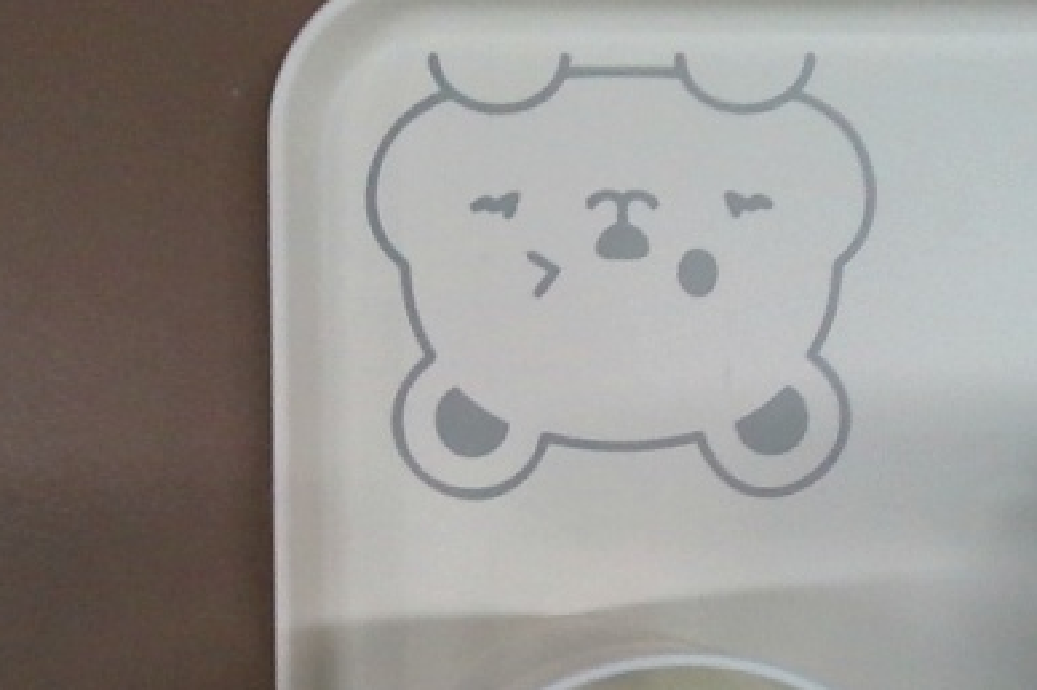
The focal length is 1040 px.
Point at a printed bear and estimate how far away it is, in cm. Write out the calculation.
Location: (621, 276)
Edge pixels: (396, 274), (845, 274)
Size in the image = 845 − 396 = 449 px
True size ≈ 9.2 cm
Distance = focal length × true size / size in the image = 1040 × 9.2 / 449 = 21.3 cm
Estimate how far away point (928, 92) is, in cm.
21.0
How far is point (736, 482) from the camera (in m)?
0.214
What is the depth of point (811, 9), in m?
0.207
